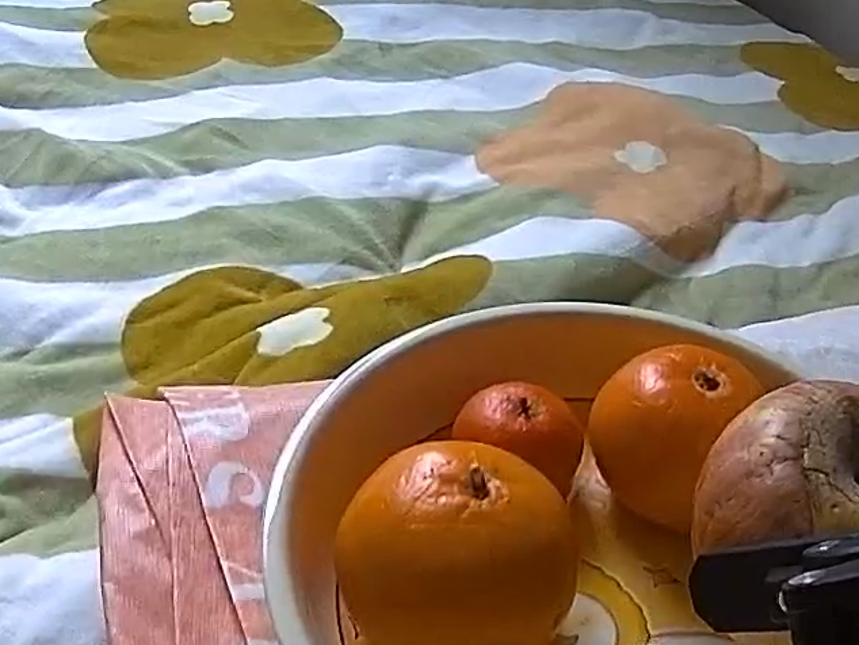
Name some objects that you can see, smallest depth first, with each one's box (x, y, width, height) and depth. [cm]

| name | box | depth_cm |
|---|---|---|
| orange fruit | [588, 343, 176, 190] | 26.5 |
| orange fruit | [451, 381, 134, 116] | 27.8 |

